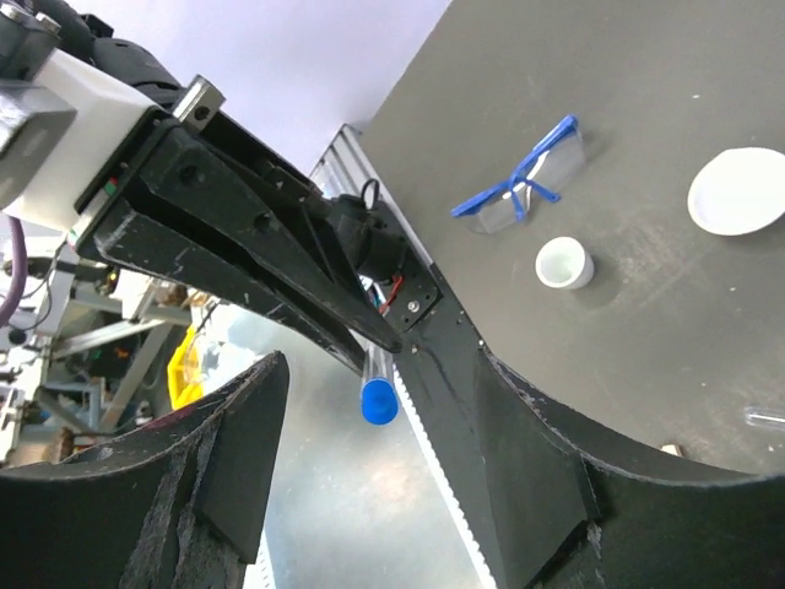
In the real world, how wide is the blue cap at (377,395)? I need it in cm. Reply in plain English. The blue cap at (377,395) measures 1.3 centimeters across.
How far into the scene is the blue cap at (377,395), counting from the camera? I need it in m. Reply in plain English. Seen from the camera, the blue cap at (377,395) lies at a depth of 0.171 meters.
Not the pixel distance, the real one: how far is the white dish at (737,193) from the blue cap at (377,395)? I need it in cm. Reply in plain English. The distance from the white dish at (737,193) to the blue cap at (377,395) is 33.2 centimeters.
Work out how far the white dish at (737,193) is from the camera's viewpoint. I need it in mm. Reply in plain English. Along the camera's viewing axis, the white dish at (737,193) is 348 millimeters out.
